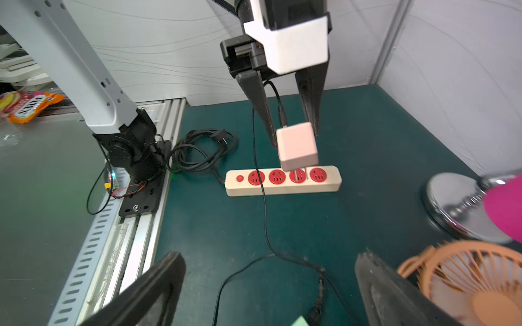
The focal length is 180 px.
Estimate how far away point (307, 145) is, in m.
0.182
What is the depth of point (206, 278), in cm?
30.7
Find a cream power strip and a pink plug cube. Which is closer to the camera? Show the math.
Cream power strip: pixel (321, 179), depth ≈ 39.9 cm
Pink plug cube: pixel (294, 152), depth ≈ 18.2 cm
Comparison: 18.2 < 39.9
Closer: pink plug cube
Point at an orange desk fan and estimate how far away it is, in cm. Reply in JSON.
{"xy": [468, 273], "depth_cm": 23.0}
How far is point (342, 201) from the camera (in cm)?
40.8
